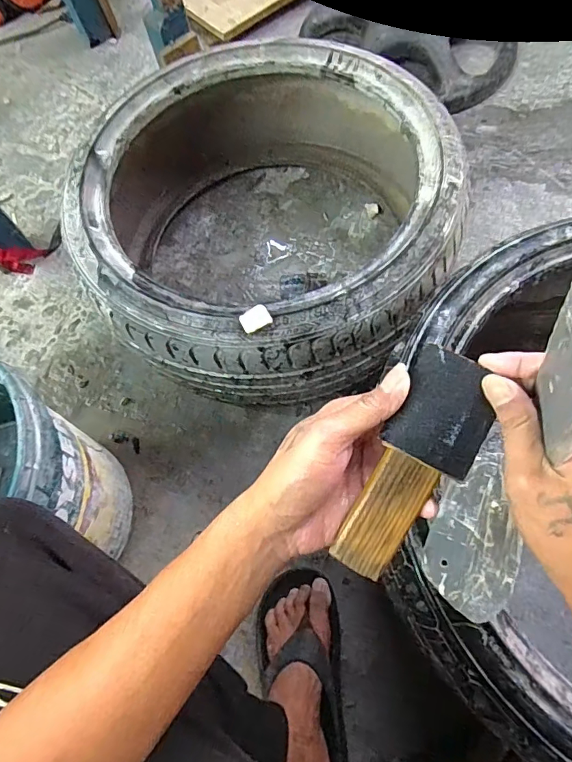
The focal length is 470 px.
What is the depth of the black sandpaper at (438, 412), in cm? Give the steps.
Edges: (470, 359), (421, 462)
True size ≈ 7.1 cm
Apparent size = sqrt((470 - 421)^2 + (462 - 359)^2) = 114 px
Depth = focal length * true size / apparent size = 470 * 7.1 / 114 = 29.3 cm
